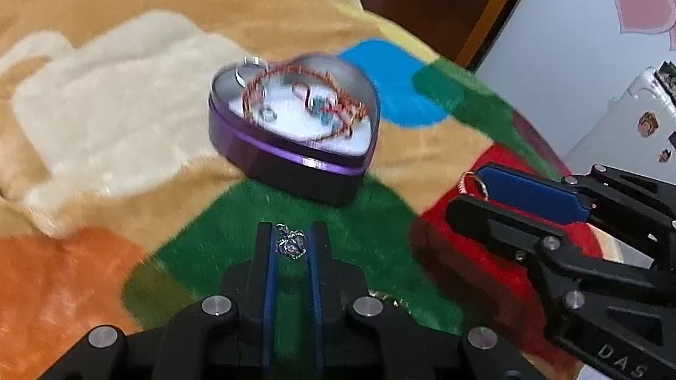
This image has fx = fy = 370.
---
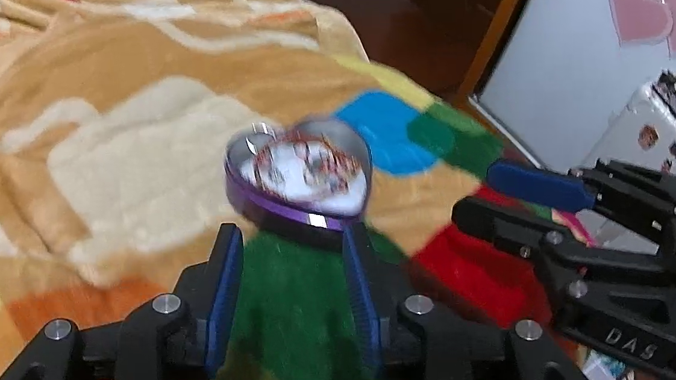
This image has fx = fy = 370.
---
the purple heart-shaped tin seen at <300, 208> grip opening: 9.3 cm.
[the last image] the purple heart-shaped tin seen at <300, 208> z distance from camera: 21.2 cm.
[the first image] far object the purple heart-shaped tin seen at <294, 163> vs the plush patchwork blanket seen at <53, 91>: The plush patchwork blanket.
